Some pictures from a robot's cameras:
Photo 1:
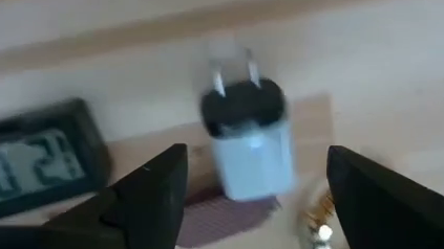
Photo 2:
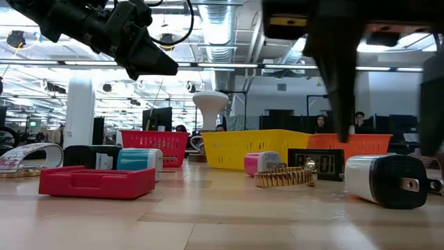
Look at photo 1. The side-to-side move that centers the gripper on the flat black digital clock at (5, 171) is 89 mm left.
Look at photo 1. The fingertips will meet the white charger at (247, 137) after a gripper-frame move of 4 mm left, 6 mm up and 4 mm forward.
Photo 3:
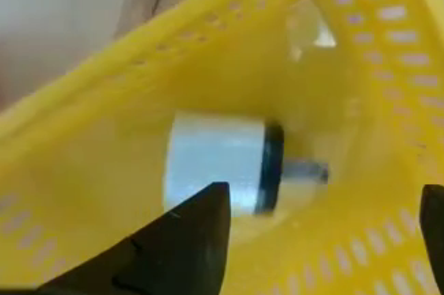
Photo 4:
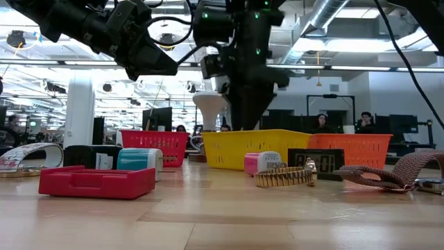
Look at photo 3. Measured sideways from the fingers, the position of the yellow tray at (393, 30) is 19 mm right.
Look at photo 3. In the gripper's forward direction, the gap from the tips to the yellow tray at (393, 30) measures 28 mm.
